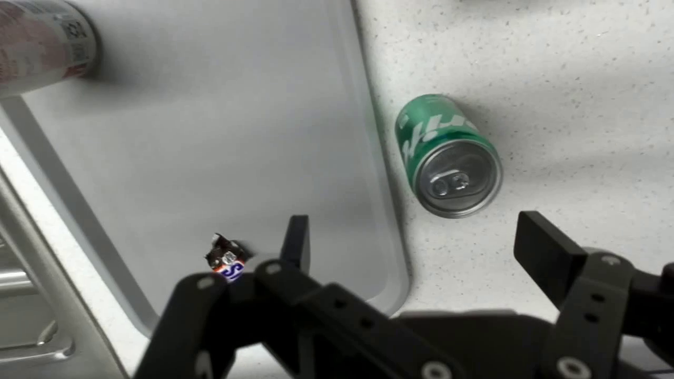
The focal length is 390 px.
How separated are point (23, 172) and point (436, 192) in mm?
374

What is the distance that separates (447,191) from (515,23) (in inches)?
5.84

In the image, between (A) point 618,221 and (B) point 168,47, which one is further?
(A) point 618,221

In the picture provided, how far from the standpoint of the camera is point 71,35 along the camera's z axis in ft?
0.879

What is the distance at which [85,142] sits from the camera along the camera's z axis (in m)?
0.339

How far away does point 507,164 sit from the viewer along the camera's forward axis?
0.333 m

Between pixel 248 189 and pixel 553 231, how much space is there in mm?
268

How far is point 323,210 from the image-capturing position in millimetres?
358

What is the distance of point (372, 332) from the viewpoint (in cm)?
8.3

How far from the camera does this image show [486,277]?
0.387 meters

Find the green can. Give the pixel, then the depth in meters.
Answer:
(442, 152), 0.220 meters

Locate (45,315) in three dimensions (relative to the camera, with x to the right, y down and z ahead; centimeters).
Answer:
(-33.7, 14.3, 44.2)

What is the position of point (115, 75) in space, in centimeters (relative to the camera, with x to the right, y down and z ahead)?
(-18.0, -9.2, 31.1)

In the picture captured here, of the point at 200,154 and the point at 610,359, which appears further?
the point at 200,154

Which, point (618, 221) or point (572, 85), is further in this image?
point (618, 221)

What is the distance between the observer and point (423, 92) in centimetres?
30.9

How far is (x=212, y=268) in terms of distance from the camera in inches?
14.33

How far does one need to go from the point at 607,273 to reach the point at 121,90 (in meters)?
0.344
